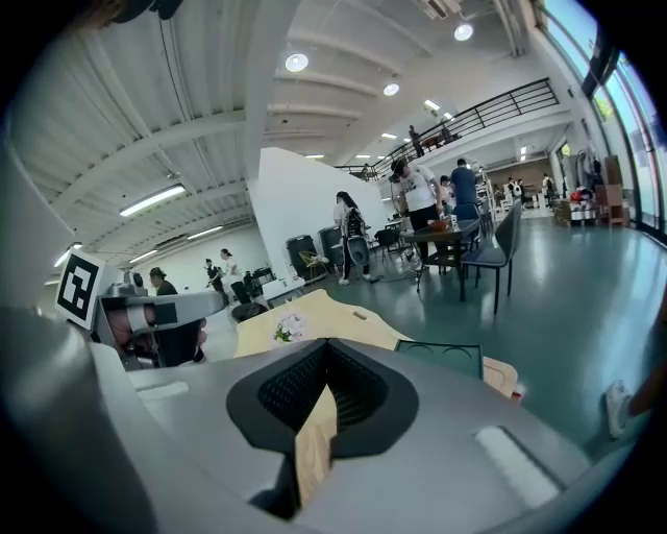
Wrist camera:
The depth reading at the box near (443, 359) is 32 centimetres.
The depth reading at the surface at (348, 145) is 686 centimetres.
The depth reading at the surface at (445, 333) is 96 centimetres.
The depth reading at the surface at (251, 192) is 260 centimetres.
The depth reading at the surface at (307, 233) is 360 centimetres.
